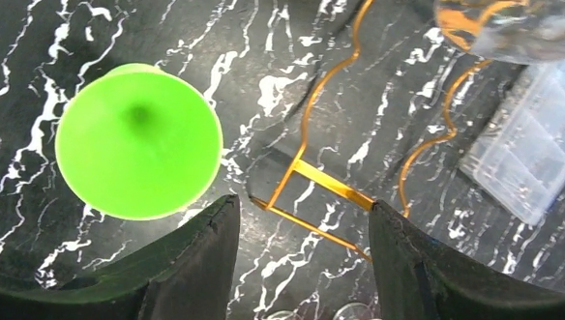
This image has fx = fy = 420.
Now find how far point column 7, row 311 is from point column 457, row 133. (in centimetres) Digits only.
52.2
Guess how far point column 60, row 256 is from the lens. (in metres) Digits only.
0.392
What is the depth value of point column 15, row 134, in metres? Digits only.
0.356
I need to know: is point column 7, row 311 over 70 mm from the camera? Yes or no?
No
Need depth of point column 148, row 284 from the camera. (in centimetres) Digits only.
7.4
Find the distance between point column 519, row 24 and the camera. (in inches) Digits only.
8.3
